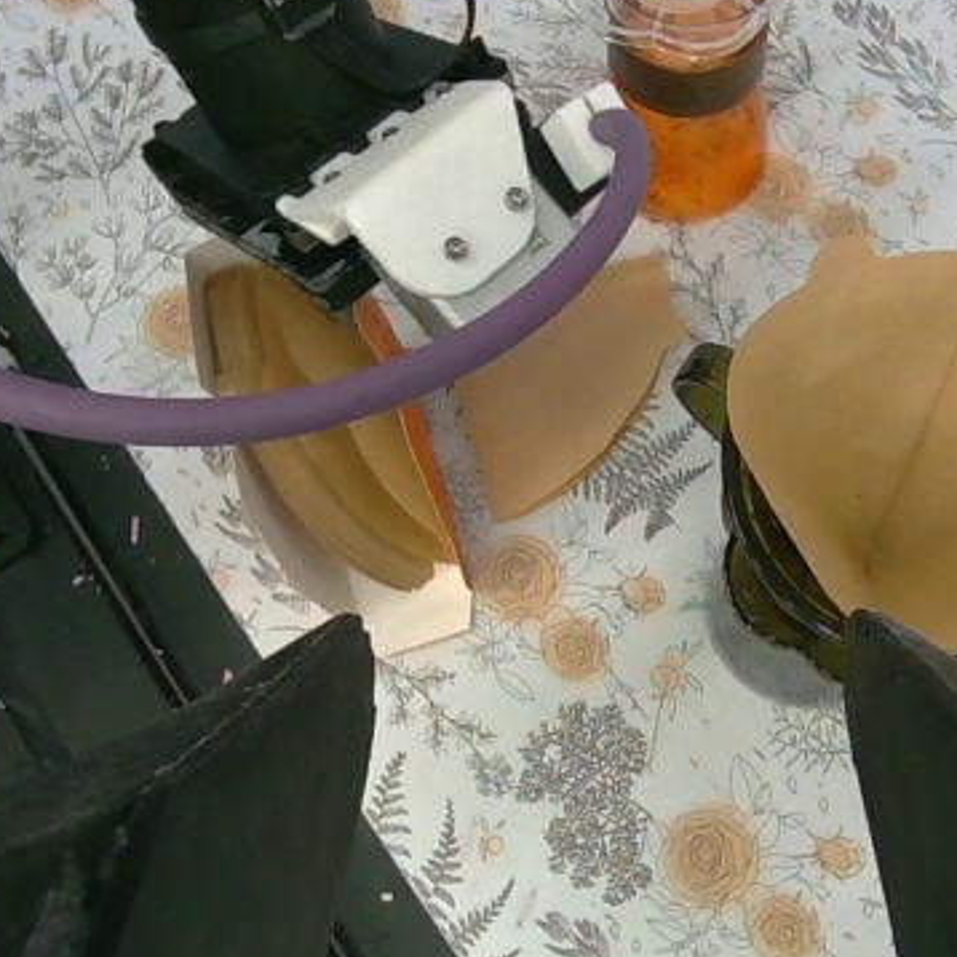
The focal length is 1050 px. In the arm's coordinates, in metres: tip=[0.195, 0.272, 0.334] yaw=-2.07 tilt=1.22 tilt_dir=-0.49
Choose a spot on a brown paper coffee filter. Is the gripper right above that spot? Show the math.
Brown paper coffee filter: pixel (939, 426)
Where the gripper would land: (633, 803)
Gap right in the picture ≈ 0.091 m
Gap up in the picture ≈ 0.090 m
Picture right, in the arm's axes = (cos(yaw), sin(yaw)) = (cos(-2.07), sin(-2.07)) = (-0.479, -0.878)
Picture up, in the arm's axes = (-sin(yaw), cos(yaw)) = (0.878, -0.479)
Move = gap right * picture right + gap up * picture up = 0.091 * (-0.479, -0.878) + 0.090 * (0.878, -0.479) = (0.035, -0.123) m
New position = tip + move = (0.195, 0.272) + (0.035, -0.123) = (0.230, 0.149) m
Distance to move = sqrt(0.035^2 + (-0.123)^2) = 0.128 m
Lined up (within 0.02 m)? 0.128 >= 0.02, so no
